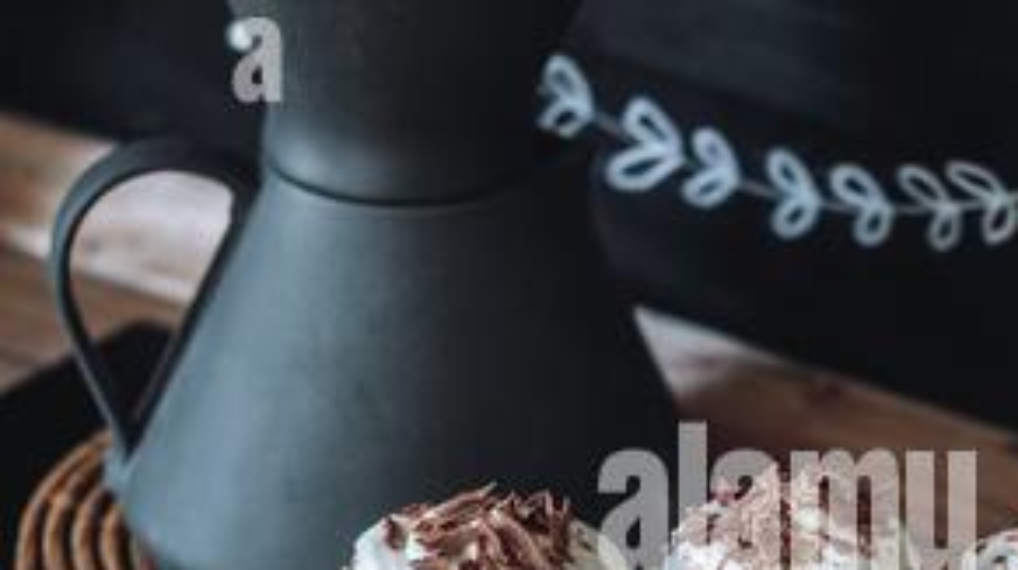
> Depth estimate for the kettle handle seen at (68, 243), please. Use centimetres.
117.2 centimeters
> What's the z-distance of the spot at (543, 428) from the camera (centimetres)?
115.8 centimeters
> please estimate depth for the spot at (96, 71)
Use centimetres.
144.9 centimeters
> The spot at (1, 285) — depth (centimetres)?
140.3 centimeters
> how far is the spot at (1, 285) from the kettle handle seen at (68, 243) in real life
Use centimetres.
23.9 centimeters
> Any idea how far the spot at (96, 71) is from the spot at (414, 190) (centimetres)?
34.4 centimeters
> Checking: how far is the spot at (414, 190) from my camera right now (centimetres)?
113.9 centimeters
